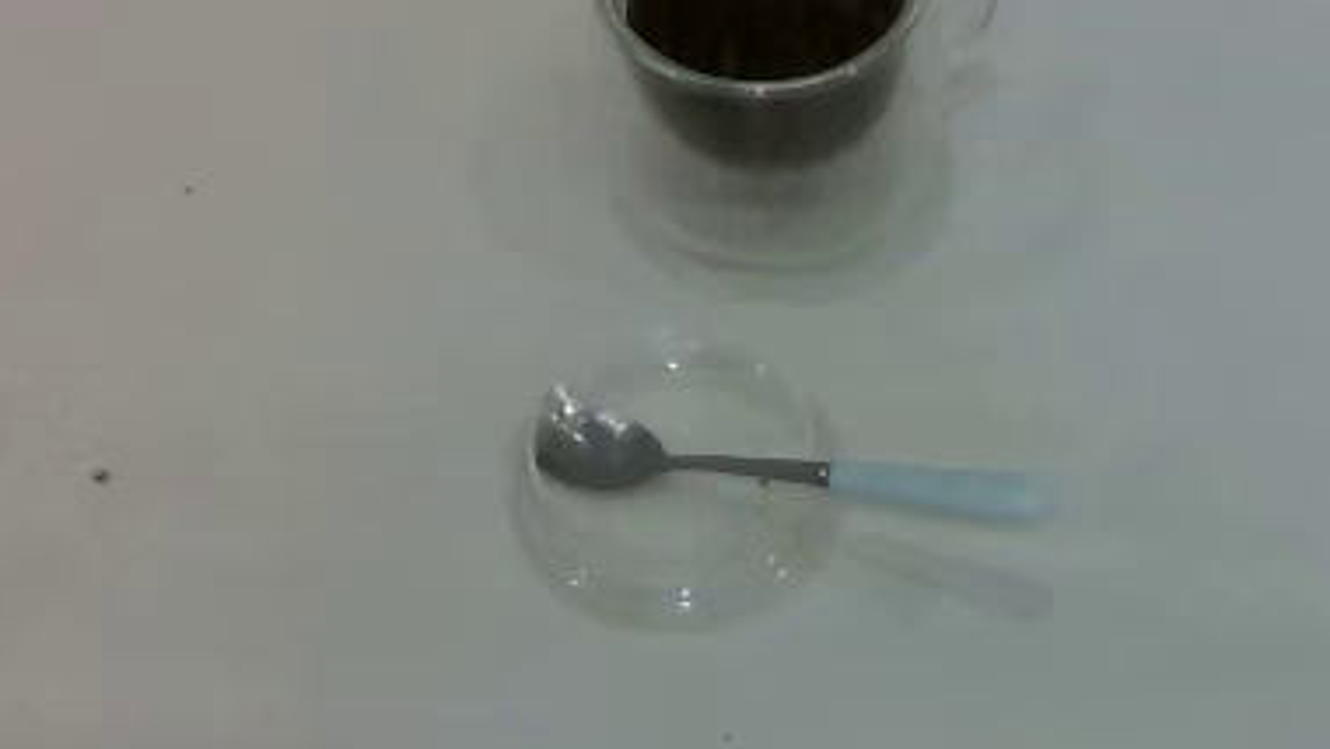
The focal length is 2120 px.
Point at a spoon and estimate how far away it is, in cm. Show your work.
Position in the image: (589, 449)
Edge pixels: (535, 432), (1027, 523)
Size in pixels = √((1027 - 535)² + (523 - 432)²) = 500 px
Real size ≈ 13.2 cm
Distance = focal length × real size / size in pixels = 2120 × 13.2 / 500 = 56.0 cm
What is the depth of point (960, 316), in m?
0.597
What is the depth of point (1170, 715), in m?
0.530
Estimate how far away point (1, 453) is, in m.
0.561
